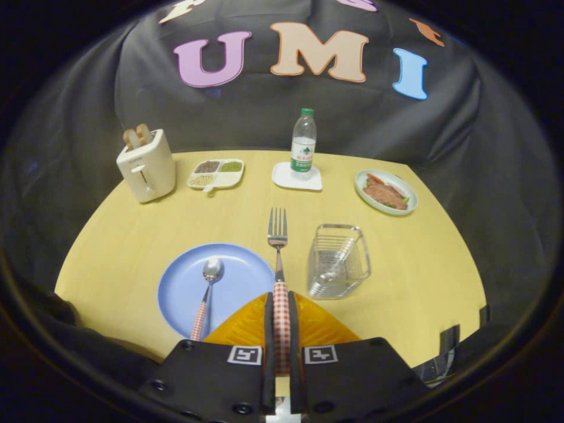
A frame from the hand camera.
Which one is less deep in the scene, the point at (x=217, y=212) or the point at (x=234, y=162)? Answer: point at (x=217, y=212)
Which of the two, the point at (x=258, y=163) or the point at (x=352, y=348), is further from the camera? Answer: point at (x=258, y=163)
How much extra depth does the point at (x=188, y=100) have over the point at (x=127, y=201)? I need it in centimeters. Leave out the unit. Answer: 10.7
Give me the direct distance from the point at (x=295, y=93) to the point at (x=258, y=163). I need it in centimeters. Leave out the unit. Answer: 32.8
